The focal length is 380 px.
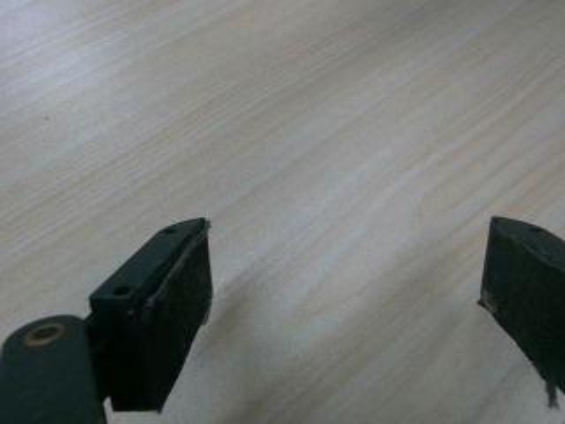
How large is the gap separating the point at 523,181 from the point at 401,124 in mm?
48

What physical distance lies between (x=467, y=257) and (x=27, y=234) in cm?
14.3

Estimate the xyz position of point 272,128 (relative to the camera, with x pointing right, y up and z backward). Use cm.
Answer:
(-0.3, 3.2, -14.6)

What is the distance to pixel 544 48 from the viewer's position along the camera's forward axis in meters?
0.16

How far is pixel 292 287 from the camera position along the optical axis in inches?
4.65

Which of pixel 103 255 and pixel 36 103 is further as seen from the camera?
pixel 36 103

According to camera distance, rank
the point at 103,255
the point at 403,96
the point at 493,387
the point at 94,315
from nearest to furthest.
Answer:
the point at 94,315
the point at 493,387
the point at 103,255
the point at 403,96

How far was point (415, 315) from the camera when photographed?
0.11 metres

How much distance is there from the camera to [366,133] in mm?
142

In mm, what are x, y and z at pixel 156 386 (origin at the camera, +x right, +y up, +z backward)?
(-22, -30, -69)

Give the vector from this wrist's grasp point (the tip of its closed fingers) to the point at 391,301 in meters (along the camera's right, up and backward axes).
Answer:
(0.013, -0.020, -0.002)

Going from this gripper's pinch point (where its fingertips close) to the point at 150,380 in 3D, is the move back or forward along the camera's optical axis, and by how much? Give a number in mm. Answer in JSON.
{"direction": "back", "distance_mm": 45}

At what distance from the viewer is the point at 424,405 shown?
10.1 centimetres

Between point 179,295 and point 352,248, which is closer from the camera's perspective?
point 179,295

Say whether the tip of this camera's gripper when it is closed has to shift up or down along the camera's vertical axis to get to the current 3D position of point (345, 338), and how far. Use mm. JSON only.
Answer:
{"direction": "down", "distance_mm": 29}

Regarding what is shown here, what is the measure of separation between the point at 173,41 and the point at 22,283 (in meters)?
0.11

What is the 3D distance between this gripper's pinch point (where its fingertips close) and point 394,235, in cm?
2.0

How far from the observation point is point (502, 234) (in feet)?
0.25

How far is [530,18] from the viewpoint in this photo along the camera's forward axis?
16.4 centimetres

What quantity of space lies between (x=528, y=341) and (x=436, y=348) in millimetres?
39

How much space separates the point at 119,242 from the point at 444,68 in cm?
14.1

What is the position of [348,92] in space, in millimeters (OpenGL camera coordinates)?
(27, 48, -151)

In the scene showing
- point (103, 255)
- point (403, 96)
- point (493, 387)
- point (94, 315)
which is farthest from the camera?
point (403, 96)

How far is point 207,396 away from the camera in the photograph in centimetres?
10.6

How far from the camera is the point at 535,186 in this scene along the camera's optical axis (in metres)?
0.13

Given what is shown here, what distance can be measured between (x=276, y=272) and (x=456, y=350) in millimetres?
58

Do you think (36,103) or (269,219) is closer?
(269,219)
